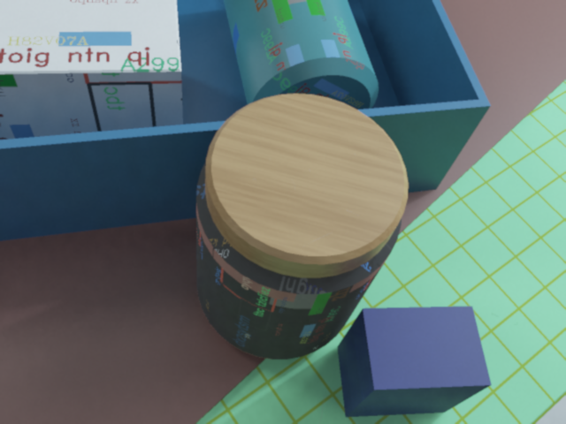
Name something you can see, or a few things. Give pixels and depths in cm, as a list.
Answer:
- block [411,360]: 23.8 cm

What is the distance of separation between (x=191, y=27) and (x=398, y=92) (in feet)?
0.46

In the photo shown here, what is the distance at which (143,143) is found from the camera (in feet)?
0.82

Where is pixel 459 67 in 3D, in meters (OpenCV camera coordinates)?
(0.089, -0.073, 0.296)

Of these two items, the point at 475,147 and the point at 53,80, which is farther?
the point at 475,147

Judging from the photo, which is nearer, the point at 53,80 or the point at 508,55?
the point at 53,80

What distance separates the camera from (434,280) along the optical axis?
12.52 inches

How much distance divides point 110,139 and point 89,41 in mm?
53

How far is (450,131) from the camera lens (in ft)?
0.96

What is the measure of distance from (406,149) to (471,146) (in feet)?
0.28

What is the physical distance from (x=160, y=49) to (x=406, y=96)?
16.0 cm

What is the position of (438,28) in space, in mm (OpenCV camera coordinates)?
(82, -98, 312)

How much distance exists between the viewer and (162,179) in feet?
0.91

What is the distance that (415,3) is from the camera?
335mm

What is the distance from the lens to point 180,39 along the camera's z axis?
376 millimetres

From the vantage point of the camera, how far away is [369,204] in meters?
0.21

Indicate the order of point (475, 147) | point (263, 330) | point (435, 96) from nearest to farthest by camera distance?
point (263, 330) < point (435, 96) < point (475, 147)

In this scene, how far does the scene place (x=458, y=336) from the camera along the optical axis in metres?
0.25
